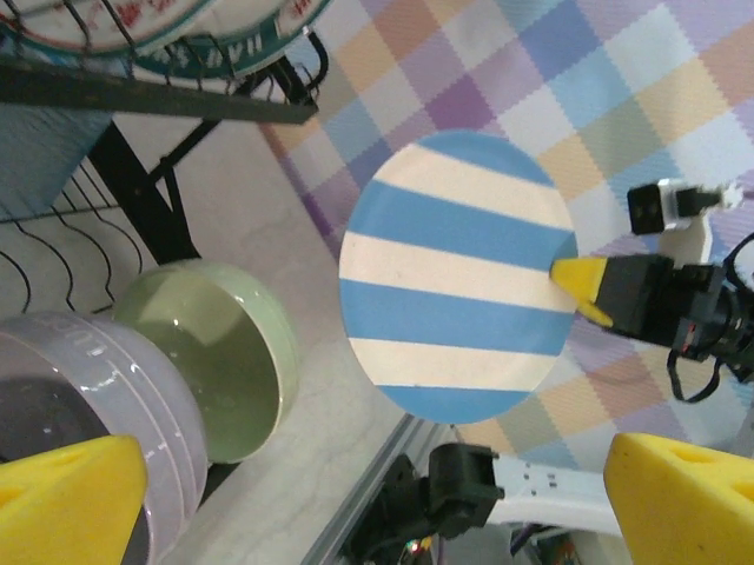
[request] The pale green bowl at (224, 330) is the target. Which way does the plate at (456, 317) have to move in the image to reach it, right or left?
a) right b) left
[reply] b) left
[request] Suppose the gripper extends 400 mm forward. Do the fingertips end up beyond the point level with the plate at (456, 317)?
a) Yes b) No
[reply] a) Yes
